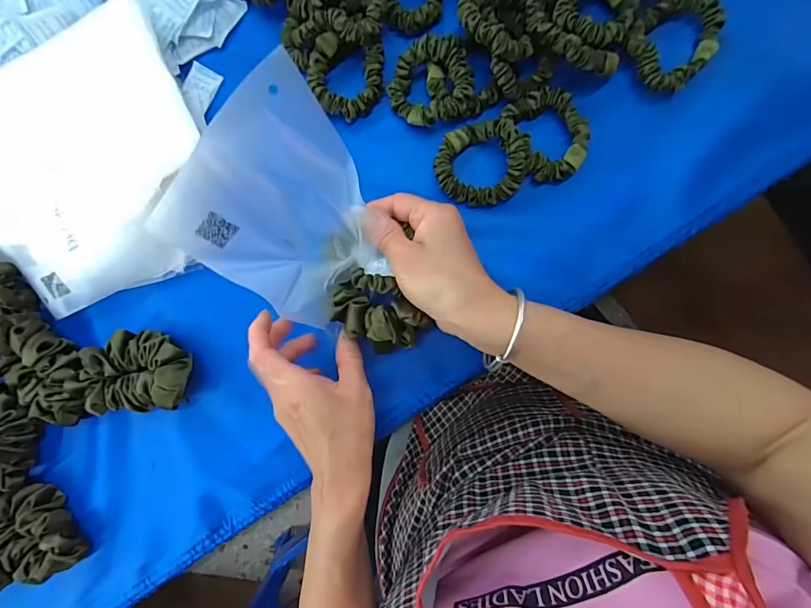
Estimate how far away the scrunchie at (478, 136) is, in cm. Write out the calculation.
Edge pixels: (433, 163), (528, 163)
Actual size ≈ 7.3 cm
Size in the image = 528 - 433 = 95 px
Focal length ≈ 420 px
Depth = focal length × actual size / size in the image = 420 × 7.3 / 95 = 32.3 cm
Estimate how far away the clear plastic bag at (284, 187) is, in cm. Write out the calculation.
Edge pixels: (196, 145), (390, 273)
Actual size ≈ 15.5 cm
Size in the image = √((390 - 196)² + (273 - 145)²) = 232 px
Depth = focal length × actual size / size in the image = 420 × 15.5 / 232 = 28.1 cm
